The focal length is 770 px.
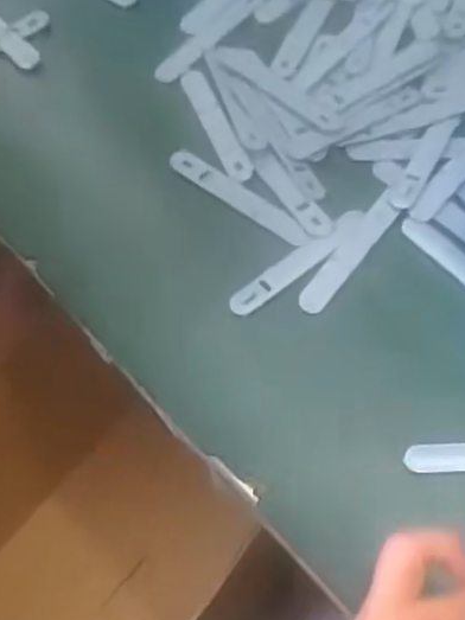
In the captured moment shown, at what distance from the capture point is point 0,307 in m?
0.789

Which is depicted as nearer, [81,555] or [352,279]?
[352,279]

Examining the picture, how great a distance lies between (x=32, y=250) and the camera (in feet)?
1.455

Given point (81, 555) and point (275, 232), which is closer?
point (275, 232)

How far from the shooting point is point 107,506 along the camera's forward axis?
0.773 meters

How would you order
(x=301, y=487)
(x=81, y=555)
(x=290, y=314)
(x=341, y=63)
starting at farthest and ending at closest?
(x=81, y=555)
(x=341, y=63)
(x=290, y=314)
(x=301, y=487)

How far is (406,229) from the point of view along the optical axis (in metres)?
0.427

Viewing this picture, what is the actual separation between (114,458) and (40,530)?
0.337ft

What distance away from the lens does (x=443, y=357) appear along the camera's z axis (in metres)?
0.392

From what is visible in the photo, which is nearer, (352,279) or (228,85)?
(352,279)

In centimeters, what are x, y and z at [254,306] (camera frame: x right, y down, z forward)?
(1.2, -0.1, 41.5)

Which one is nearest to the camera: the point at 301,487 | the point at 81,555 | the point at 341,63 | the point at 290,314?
the point at 301,487

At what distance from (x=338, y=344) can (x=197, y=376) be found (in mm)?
76

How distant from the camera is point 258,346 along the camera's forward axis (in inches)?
15.97

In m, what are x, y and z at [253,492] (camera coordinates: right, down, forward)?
(0.010, 0.090, 0.369)

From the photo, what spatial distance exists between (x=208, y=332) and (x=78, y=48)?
220 millimetres

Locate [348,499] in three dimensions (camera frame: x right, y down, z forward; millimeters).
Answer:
(56, 92, 359)

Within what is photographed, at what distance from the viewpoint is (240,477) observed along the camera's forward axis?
0.373 m

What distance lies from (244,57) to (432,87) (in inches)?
4.57

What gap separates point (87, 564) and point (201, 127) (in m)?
0.477

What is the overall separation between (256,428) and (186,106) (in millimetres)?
210

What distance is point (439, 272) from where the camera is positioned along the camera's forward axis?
412mm

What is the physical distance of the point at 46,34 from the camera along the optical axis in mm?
521
